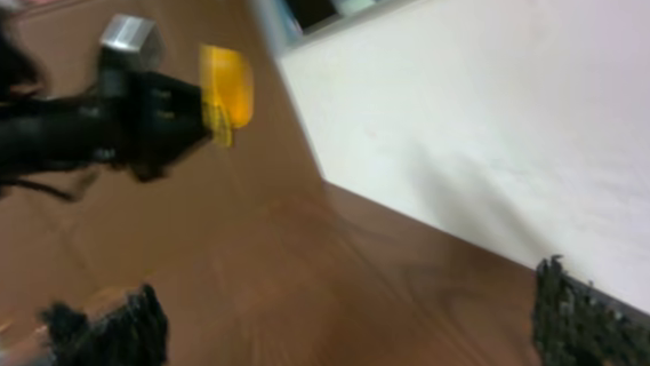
Of the spot at pixel 539,180 and the spot at pixel 21,276, which lies nearer to the camera? Format: JSON
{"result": "spot at pixel 539,180"}

Of the spot at pixel 154,236 and the spot at pixel 558,343, which lies nearer to the camera? Format: JSON
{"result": "spot at pixel 558,343"}

Of the spot at pixel 337,205 and the spot at pixel 447,71, which lies nearer to the camera? Format: JSON
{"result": "spot at pixel 447,71"}

Range to the spot at pixel 304,10 (centimeters)? Format: JSON
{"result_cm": 85.3}

distance the spot at pixel 447,71 and the spot at pixel 539,180
Measure in centimeters. Format: JSON
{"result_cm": 16.7}

Taking depth into account, what's the distance between the spot at pixel 154,236 and the spot at pixel 304,10 (centimeters)? Format: JSON
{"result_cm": 63.8}

